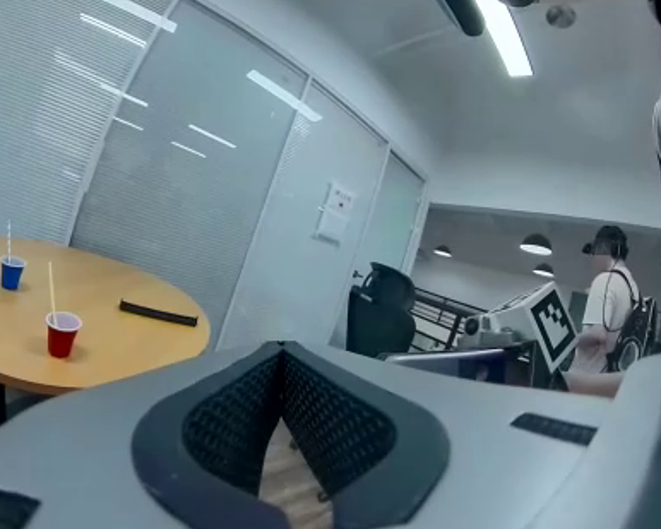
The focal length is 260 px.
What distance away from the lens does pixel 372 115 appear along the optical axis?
2195 mm

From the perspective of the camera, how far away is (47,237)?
84.9 cm

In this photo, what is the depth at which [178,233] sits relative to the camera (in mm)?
1350

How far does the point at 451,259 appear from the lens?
6.309 meters

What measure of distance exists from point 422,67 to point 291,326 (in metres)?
2.923

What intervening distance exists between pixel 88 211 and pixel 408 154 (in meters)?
2.908

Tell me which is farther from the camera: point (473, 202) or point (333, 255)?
point (473, 202)

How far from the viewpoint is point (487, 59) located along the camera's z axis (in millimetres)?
1943

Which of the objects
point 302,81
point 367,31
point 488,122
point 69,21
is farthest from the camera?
point 488,122

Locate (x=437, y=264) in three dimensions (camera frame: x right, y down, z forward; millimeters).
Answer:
(2676, 49, 6515)

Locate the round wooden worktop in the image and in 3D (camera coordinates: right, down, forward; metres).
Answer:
(125, 350), at (-0.476, 0.231, 0.505)

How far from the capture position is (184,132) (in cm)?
119.7

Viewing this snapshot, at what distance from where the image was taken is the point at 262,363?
10.2cm

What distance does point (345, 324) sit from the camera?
8.672ft

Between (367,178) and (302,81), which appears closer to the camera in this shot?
(302,81)

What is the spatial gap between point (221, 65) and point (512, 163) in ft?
9.864

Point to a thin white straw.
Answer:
[52,302]

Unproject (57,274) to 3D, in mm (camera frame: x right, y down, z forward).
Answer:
(-923, 85, 603)

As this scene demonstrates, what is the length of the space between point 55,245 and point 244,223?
3.620ft
